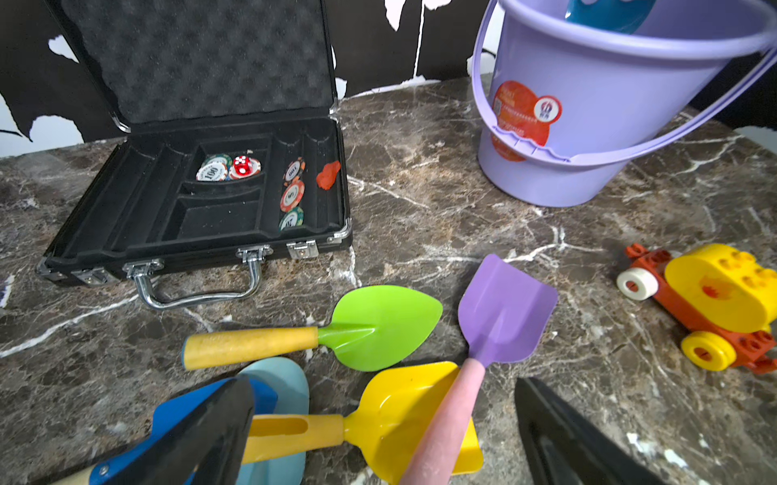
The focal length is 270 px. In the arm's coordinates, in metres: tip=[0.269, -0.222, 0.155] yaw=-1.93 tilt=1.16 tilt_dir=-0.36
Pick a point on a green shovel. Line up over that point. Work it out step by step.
Green shovel: pixel (378, 327)
Spot straight below the gripper: (379, 433)
Error right in the picture ≈ -0.001 m
Error up in the picture ≈ 0.077 m
Picture right, in the arm's axes = (cos(yaw), sin(yaw)) = (cos(-1.93), sin(-1.93)) = (-0.352, -0.936)
Picture up, in the arm's axes = (-sin(yaw), cos(yaw)) = (0.936, -0.352)
Move = error right * picture right + error up * picture up = -0.001 * (-0.352, -0.936) + 0.077 * (0.936, -0.352) = (0.072, -0.026) m
Goal = tip + move = (0.269, -0.222) + (0.072, -0.026) = (0.341, -0.248) m
Length of the move = sqrt(0.072^2 + (-0.026)^2) = 0.077 m
Lined up before moving (within 0.02 m)? 0.077 >= 0.02, so no
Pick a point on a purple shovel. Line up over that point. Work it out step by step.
Purple shovel: pixel (504, 310)
Spot straight below the gripper: (379, 433)
Error right in the picture ≈ 0.118 m
Error up in the picture ≈ 0.090 m
Picture right, in the arm's axes = (cos(yaw), sin(yaw)) = (cos(-1.93), sin(-1.93)) = (-0.352, -0.936)
Picture up, in the arm's axes = (-sin(yaw), cos(yaw)) = (0.936, -0.352)
Move = error right * picture right + error up * picture up = 0.118 * (-0.352, -0.936) + 0.090 * (0.936, -0.352) = (0.043, -0.142) m
Goal = tip + move = (0.269, -0.222) + (0.043, -0.142) = (0.312, -0.364) m
Length of the move = sqrt(0.043^2 + (-0.142)^2) = 0.148 m
Lined up before moving (within 0.02 m)? 0.148 >= 0.02, so no
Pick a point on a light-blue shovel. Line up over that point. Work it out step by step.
Light-blue shovel: pixel (289, 378)
Spot straight below the gripper: (379, 433)
Error right in the picture ≈ -0.072 m
Error up in the picture ≈ 0.034 m
Picture right, in the arm's axes = (cos(yaw), sin(yaw)) = (cos(-1.93), sin(-1.93)) = (-0.352, -0.936)
Picture up, in the arm's axes = (-sin(yaw), cos(yaw)) = (0.936, -0.352)
Move = error right * picture right + error up * picture up = -0.072 * (-0.352, -0.936) + 0.034 * (0.936, -0.352) = (0.057, 0.055) m
Goal = tip + move = (0.269, -0.222) + (0.057, 0.055) = (0.326, -0.167) m
Length of the move = sqrt(0.057^2 + 0.055^2) = 0.079 m
Lined up before moving (within 0.02 m)? 0.079 >= 0.02, so no
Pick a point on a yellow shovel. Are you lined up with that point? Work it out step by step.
Yellow shovel: pixel (404, 411)
Spot straight below the gripper: (379, 433)
Error right in the picture ≈ 0.019 m
Error up in the picture ≈ 0.014 m
Picture right, in the arm's axes = (cos(yaw), sin(yaw)) = (cos(-1.93), sin(-1.93)) = (-0.352, -0.936)
Picture up, in the arm's axes = (-sin(yaw), cos(yaw)) = (0.936, -0.352)
Move = error right * picture right + error up * picture up = 0.019 * (-0.352, -0.936) + 0.014 * (0.936, -0.352) = (0.006, -0.023) m
Goal = tip + move = (0.269, -0.222) + (0.006, -0.023) = (0.275, -0.245) m
Length of the move = sqrt(0.006^2 + (-0.023)^2) = 0.024 m
Lined up (within 0.02 m)? 0.024 >= 0.02, so no
